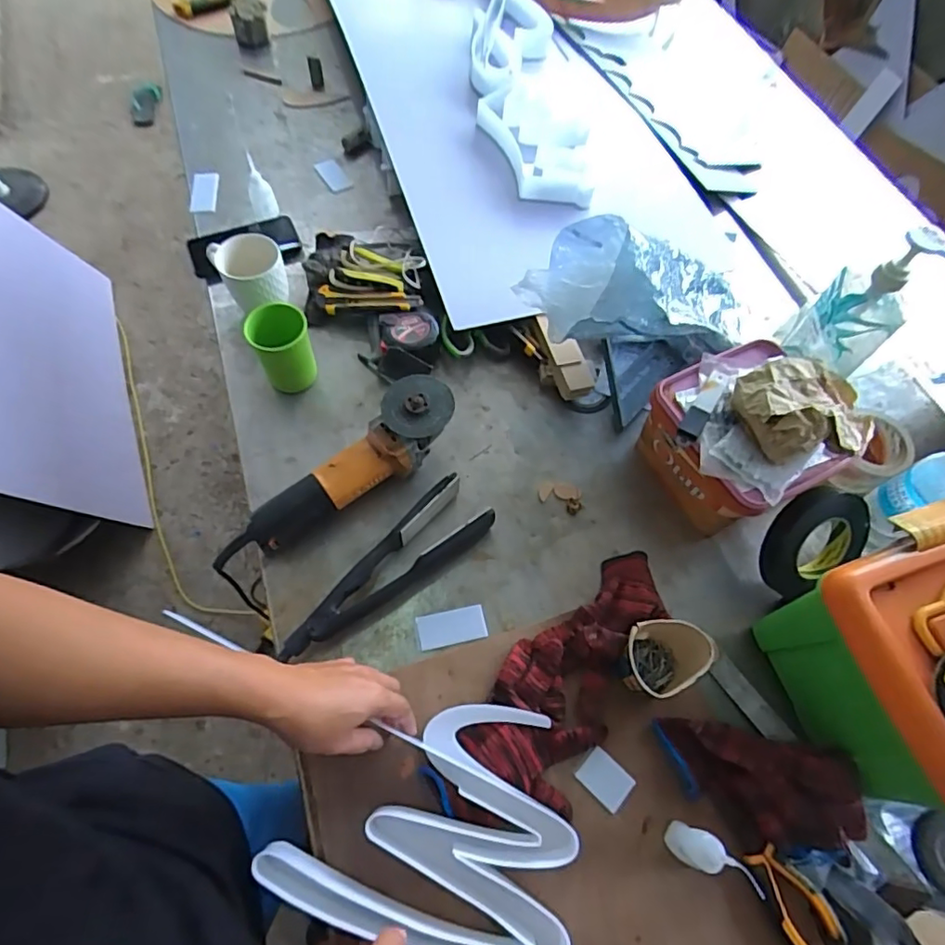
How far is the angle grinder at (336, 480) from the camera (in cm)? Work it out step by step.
Edges: (222, 572), (433, 376)
True size: about 34.9 cm
Size in pixels = sqrt((433 - 222)^2 + (572 - 376)^2) = 288 px
Focal length: about 570 px
Distance from the camera = focal length * true size / size in pixels = 570 * 34.9 / 288 = 69.1 cm
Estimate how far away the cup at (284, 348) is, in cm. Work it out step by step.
Edges: (269, 303), (290, 394)
True size: about 12.5 cm
Size in pixels = sqrt((290 - 269)^2 + (394 - 303)^2) = 93 px
Distance from the camera = focal length * true size / size in pixels = 570 * 12.5 / 93 = 76.6 cm
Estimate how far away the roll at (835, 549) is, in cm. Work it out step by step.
Edges: (759, 573), (865, 501)
True size: about 14.8 cm
Size in pixels = sqrt((865 - 759)^2 + (573 - 501)^2) = 128 px
Distance from the camera = focal length * true size / size in pixels = 570 * 14.8 / 128 = 65.9 cm
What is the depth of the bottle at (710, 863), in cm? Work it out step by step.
Edges: (664, 841), (763, 891)
True size: about 10.0 cm
Size in pixels = sqrt((763 - 664)^2 + (891 - 841)^2) = 111 px
Distance from the camera = focal length * true size / size in pixels = 570 * 10.0 / 111 = 51.4 cm
